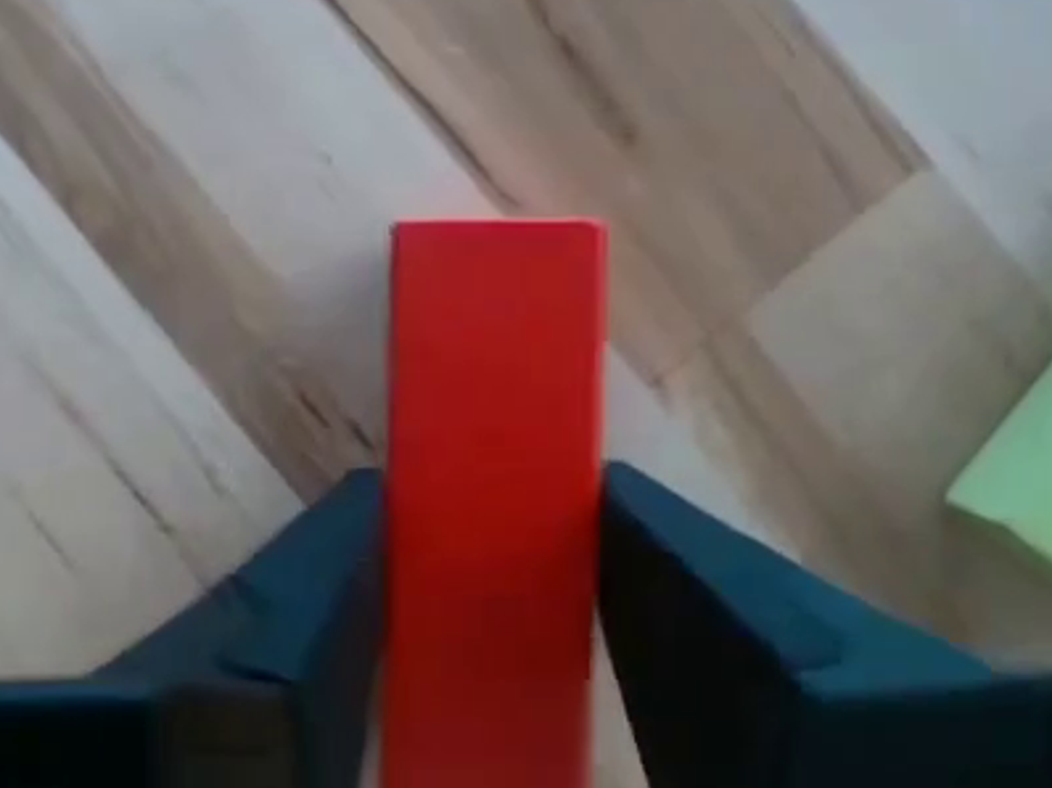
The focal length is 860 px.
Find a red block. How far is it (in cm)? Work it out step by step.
Position in the image: (495, 281)
Opposite edges: (388, 521), (594, 526)
Apparent span = √((594 − 388)² + (526 − 521)²) = 206 px
True span ≈ 2.2 cm
Depth = focal length × true span ÷ apparent span = 860 × 2.2 ÷ 206 = 9.2 cm
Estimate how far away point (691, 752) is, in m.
0.08
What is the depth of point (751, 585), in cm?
7.2
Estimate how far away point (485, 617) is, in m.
0.09
